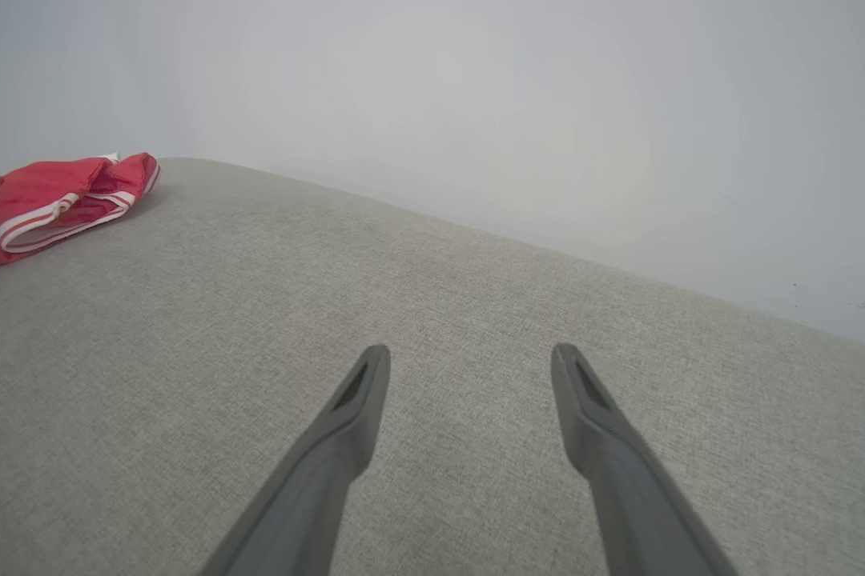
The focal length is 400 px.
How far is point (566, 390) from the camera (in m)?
0.092
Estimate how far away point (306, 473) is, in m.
0.071
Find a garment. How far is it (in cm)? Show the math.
Location: (54, 198)
Edge pixels: (33, 163), (60, 239)
Apparent size = √((60 - 33)² + (239 - 163)²) = 81 px
True size ≈ 6.6 cm
Depth = focal length · true size / apparent size = 400 · 6.6 / 81 = 32.6 cm
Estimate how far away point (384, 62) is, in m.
0.491
